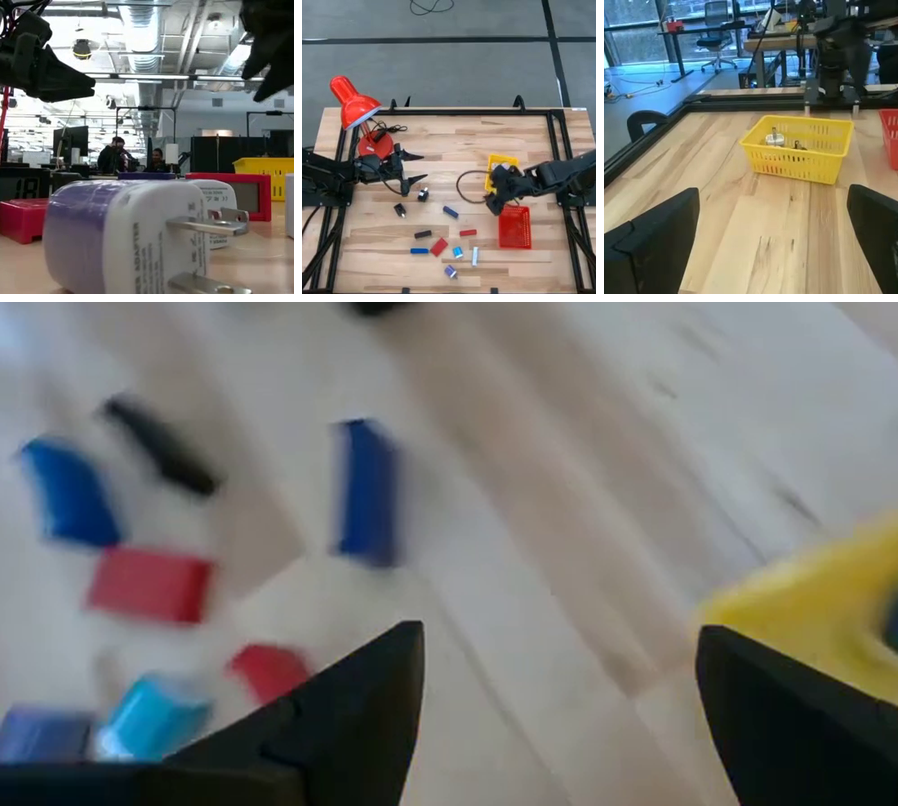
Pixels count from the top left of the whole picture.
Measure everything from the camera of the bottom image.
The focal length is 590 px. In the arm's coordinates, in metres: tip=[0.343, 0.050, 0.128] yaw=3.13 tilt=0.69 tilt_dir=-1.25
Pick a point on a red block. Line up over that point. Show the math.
Red block: at (146, 581)
Spot straight below the gripper: (623, 687)
Gap right in the image ≈ -0.231 m
Gap up in the image ≈ 0.051 m
Image right, in the arm's axes = (cos(yaw), sin(yaw)) = (cos(3.13), sin(3.13)) = (-1.000, 0.012)
Image up, in the arm's axes = (-sin(yaw), cos(yaw)) = (-0.012, -1.000)
Move = gap right × image right + gap up × image up = -0.231 × (-1.000, 0.012) + 0.051 × (-0.012, -1.000) = (0.230, -0.054) m
Target = tip + move = (0.343, 0.050) + (0.230, -0.054) = (0.573, -0.004) m
Length of the move = √(0.230² + (-0.054)²) = 0.236 m
Lined up before moving (within 0.02 m)? 0.236 ≥ 0.02, so no
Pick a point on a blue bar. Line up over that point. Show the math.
Blue bar: at (361, 491)
Spot straight below the gripper: (623, 687)
Gap right in the image ≈ -0.105 m
Gap up in the image ≈ 0.081 m
Image right, in the arm's axes = (cos(yaw), sin(yaw)) = (cos(3.13), sin(3.13)) = (-1.000, 0.012)
Image up, in the arm's axes = (-sin(yaw), cos(yaw)) = (-0.012, -1.000)
Move = gap right × image right + gap up × image up = -0.105 × (-1.000, 0.012) + 0.081 × (-0.012, -1.000) = (0.104, -0.082) m
Target = tip + move = (0.343, 0.050) + (0.104, -0.082) = (0.447, -0.032) m
Length of the move = √(0.104² + (-0.082)²) = 0.132 m
Lined up before moving (within 0.02 m)? 0.132 ≥ 0.02, so no
